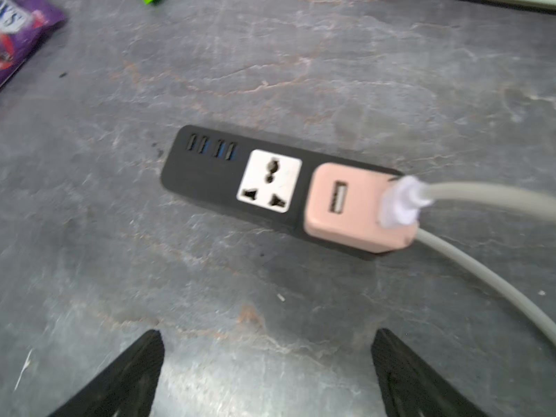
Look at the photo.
hand-frame displacement to the white plug near (403, 200) (inches) ... 2 right; 2 up; 0 forward
